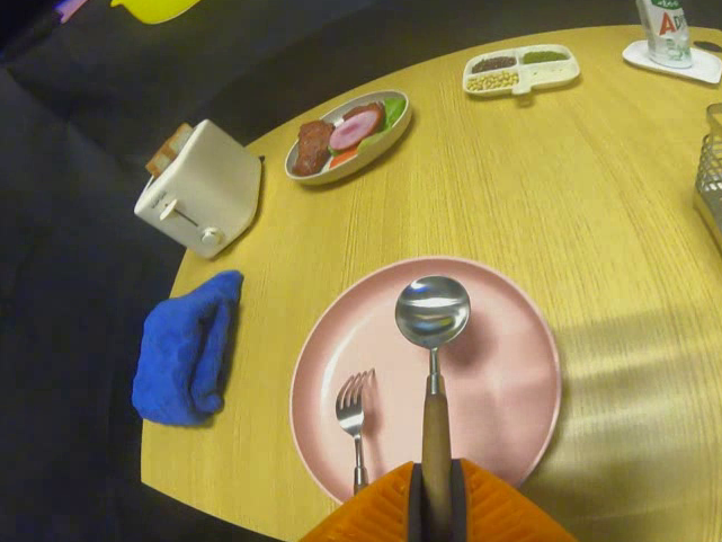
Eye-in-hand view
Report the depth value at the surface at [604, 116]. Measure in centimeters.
About 29.2 cm from the camera.
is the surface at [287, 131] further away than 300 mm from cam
Yes.
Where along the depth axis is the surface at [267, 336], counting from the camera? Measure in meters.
Looks like 0.377 m.
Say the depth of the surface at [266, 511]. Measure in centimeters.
25.6 cm from the camera.
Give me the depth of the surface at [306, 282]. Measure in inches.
About 15.3 in from the camera.
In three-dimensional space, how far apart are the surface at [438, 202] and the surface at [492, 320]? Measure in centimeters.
The distance is about 16.3 cm.
